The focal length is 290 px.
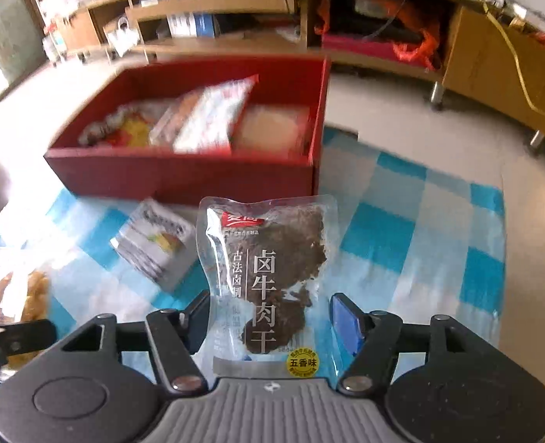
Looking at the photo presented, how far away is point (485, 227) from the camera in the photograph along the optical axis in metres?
0.226

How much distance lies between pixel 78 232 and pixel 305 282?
0.811 feet

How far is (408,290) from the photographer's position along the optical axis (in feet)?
0.661

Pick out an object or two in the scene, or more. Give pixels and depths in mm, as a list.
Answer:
- white snack packet [153,244]: 215 mm
- open red box [176,178]: 222 mm

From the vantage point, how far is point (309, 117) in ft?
1.050

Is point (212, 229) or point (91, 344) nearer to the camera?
point (91, 344)

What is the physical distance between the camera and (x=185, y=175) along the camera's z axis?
217 mm

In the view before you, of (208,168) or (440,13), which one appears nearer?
(208,168)

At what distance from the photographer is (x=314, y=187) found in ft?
0.669

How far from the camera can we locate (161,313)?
0.312 feet

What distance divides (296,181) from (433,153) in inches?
23.70

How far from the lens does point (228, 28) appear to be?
0.847 meters

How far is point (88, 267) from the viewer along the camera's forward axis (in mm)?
229

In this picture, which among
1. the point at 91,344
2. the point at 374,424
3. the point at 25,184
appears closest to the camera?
the point at 374,424

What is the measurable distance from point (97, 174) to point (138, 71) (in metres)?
0.184

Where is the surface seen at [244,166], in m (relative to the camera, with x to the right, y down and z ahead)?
(-0.019, -0.038, 0.197)

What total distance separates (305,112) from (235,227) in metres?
0.228

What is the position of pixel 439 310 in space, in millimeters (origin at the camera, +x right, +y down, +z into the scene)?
(129, 67, 189)
